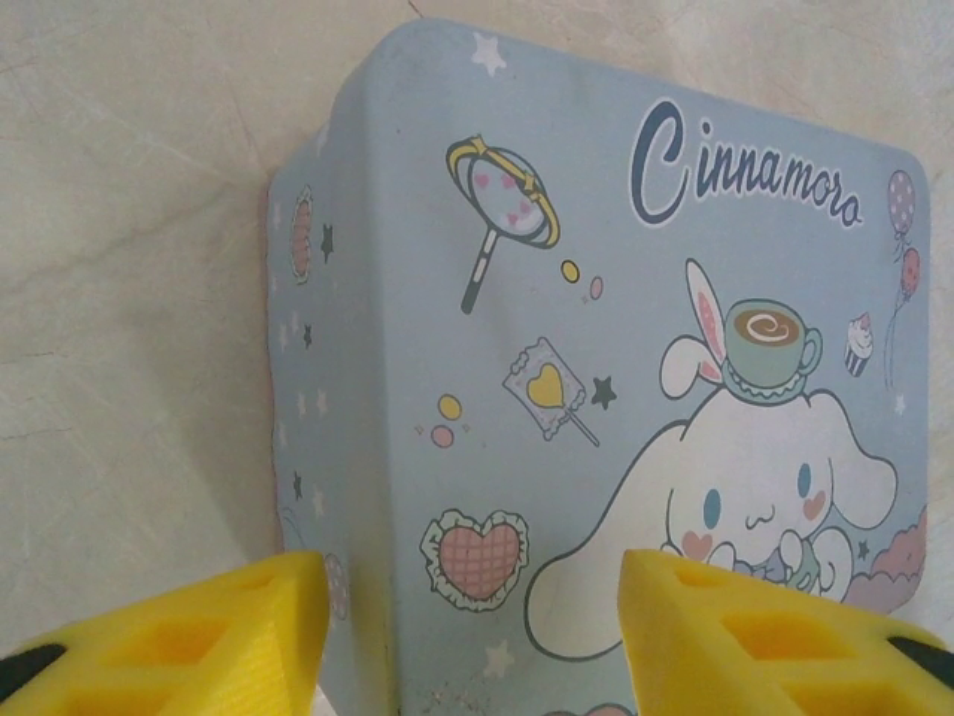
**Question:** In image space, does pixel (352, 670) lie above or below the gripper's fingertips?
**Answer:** below

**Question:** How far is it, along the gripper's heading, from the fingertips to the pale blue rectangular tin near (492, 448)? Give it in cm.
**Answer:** approx. 0.7 cm

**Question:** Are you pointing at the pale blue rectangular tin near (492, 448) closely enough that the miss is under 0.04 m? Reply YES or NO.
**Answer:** YES

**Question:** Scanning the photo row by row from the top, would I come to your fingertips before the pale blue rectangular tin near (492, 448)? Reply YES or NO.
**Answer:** NO

